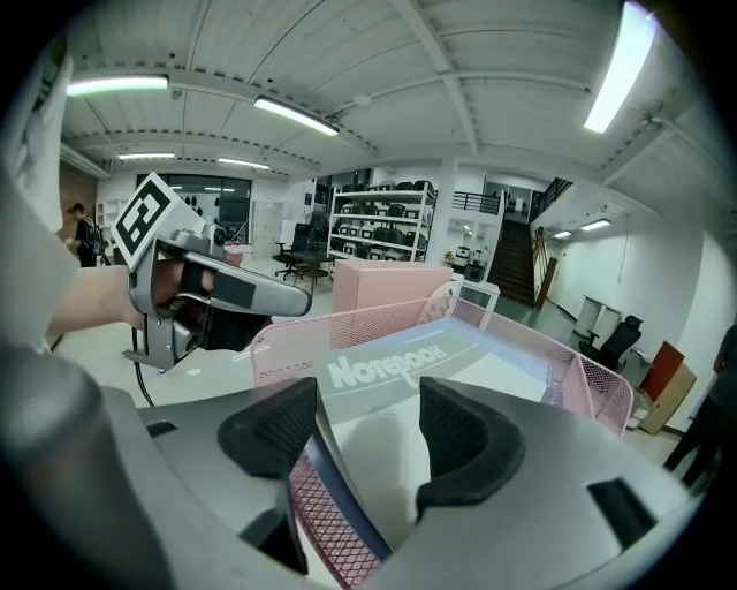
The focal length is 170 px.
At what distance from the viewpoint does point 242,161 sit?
316.3cm

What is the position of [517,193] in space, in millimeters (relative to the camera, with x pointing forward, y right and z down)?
(5561, 6603, -4340)

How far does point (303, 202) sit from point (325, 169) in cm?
200.5

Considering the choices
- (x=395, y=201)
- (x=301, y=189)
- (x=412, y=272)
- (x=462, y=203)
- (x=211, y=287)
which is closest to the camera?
(x=211, y=287)

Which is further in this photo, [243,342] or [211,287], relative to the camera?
[243,342]

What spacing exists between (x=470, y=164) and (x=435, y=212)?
1.024 metres

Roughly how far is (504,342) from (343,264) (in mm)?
268

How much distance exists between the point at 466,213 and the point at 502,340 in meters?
8.059

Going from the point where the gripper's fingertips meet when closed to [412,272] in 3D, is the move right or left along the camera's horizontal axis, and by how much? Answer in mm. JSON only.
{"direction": "right", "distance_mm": 74}

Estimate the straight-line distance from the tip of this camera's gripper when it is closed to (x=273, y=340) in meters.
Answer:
0.084

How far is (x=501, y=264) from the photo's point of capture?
4280mm

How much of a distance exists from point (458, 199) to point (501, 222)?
4.007 metres

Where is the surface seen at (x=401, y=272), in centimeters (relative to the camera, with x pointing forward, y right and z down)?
(23.0, 4.7, -2.7)

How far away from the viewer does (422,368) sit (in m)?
0.171

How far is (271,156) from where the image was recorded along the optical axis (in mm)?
3168

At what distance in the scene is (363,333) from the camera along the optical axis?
0.199 m

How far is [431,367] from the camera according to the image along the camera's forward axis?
0.568ft

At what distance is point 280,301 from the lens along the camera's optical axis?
0.495 feet

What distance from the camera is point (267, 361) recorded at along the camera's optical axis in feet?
0.462

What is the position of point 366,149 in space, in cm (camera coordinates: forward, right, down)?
(282.1, 0.9, -277.4)

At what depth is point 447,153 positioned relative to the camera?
2.237m

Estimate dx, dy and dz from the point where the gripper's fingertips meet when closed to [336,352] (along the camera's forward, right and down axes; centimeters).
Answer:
(7.5, -2.5, 1.2)

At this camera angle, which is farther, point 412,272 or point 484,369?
point 412,272

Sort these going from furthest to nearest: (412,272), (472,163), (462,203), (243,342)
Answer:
1. (462,203)
2. (472,163)
3. (412,272)
4. (243,342)

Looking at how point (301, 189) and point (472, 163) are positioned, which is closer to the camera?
point (472, 163)

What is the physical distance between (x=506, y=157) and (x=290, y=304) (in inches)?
128.68

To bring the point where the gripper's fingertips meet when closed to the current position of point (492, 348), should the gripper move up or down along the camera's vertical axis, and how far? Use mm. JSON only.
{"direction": "down", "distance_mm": 27}
